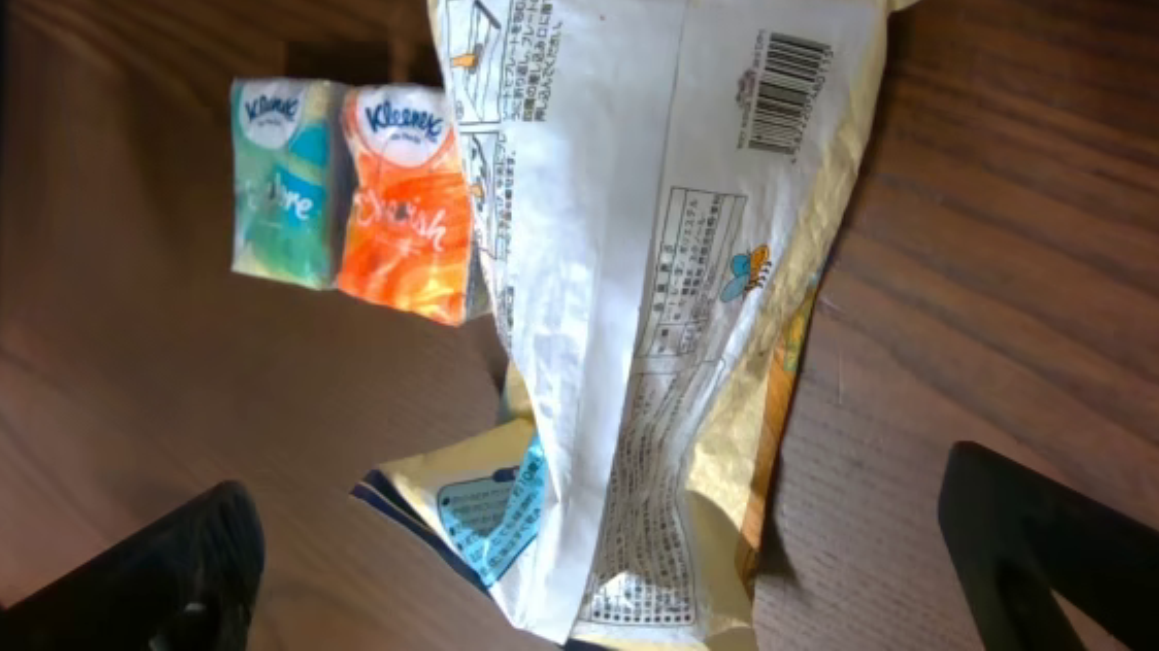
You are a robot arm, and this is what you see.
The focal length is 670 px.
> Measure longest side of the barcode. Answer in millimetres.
I'd guess 24 mm.
